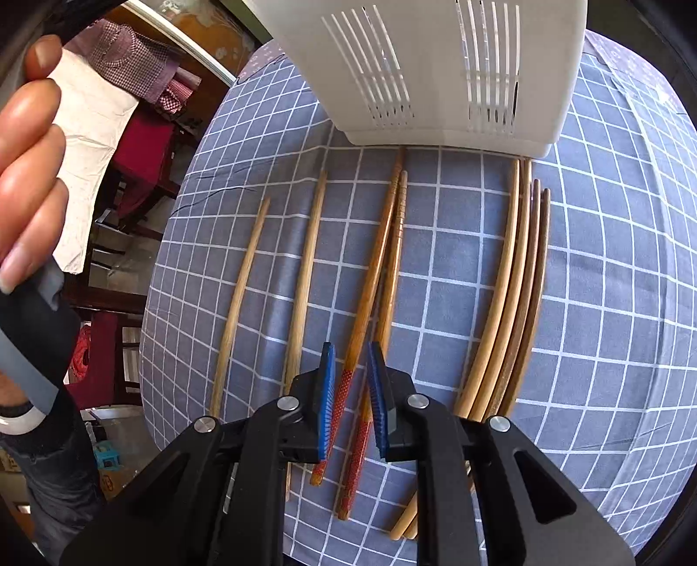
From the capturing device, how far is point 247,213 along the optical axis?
0.197 metres

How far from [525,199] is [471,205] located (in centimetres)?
3.2

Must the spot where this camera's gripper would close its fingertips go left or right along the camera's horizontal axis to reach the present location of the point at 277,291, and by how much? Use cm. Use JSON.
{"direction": "left", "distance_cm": 4.6}

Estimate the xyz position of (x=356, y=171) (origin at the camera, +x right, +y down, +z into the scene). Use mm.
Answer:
(7, -75, 163)

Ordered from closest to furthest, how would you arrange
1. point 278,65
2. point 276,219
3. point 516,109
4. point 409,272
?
point 516,109 < point 409,272 < point 276,219 < point 278,65

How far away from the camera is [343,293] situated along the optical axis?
155 mm

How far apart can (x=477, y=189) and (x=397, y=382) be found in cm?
11.3

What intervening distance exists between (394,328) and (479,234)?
0.225 ft

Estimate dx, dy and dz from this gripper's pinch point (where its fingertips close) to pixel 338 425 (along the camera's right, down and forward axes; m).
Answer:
(-0.006, 0.044, 0.014)

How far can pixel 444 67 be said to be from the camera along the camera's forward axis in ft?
0.249

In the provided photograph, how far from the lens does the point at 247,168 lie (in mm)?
208

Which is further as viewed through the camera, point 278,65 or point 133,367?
point 133,367

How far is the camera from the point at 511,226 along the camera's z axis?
11.9cm

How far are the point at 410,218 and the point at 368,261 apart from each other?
0.034 m

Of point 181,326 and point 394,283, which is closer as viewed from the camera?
point 394,283

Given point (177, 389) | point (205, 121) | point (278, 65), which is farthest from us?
point (205, 121)

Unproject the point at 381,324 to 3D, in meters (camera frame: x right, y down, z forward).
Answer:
(0.019, 0.020, 0.140)

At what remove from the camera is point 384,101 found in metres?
0.110

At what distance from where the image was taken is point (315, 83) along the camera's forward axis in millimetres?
103

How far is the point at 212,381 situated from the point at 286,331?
8.8cm

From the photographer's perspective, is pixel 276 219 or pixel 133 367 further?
pixel 133 367

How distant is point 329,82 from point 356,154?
6.6 centimetres

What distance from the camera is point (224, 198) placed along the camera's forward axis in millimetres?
213

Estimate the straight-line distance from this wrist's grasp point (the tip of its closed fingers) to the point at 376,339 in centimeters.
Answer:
2.1

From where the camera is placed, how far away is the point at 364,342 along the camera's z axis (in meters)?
0.146

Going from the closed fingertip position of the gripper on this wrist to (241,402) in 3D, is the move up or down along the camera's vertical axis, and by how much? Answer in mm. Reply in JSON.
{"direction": "down", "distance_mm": 48}

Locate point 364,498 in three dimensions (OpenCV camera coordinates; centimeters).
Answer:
(1.1, 13.2, 13.0)
